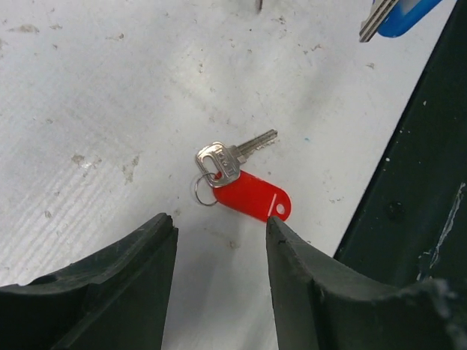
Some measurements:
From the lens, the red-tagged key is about 7.3 inches away.
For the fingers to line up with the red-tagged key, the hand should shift 0.7 inches to the right.
